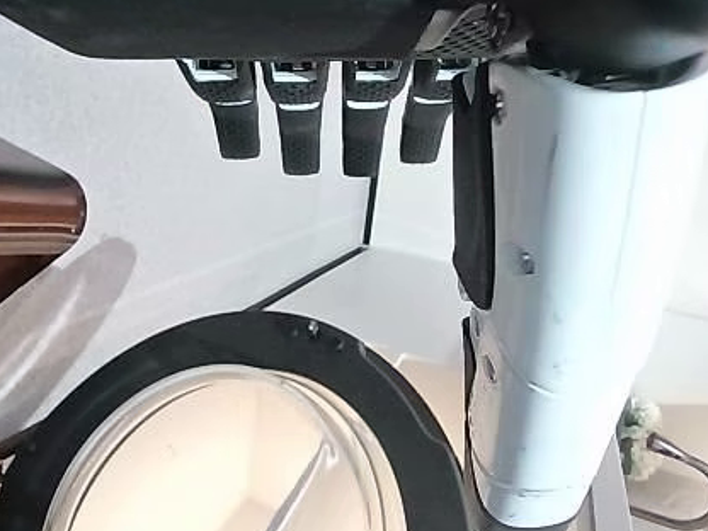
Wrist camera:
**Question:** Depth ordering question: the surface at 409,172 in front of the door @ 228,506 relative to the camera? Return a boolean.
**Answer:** false

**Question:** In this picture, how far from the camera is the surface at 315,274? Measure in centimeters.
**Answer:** 155.2 centimeters

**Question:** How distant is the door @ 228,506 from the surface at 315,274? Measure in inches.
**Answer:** 39.7 inches

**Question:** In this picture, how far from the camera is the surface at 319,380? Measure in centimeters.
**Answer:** 54.2 centimeters

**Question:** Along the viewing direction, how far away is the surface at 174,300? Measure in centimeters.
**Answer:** 101.9 centimeters

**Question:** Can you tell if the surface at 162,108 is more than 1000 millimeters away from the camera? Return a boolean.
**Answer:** false

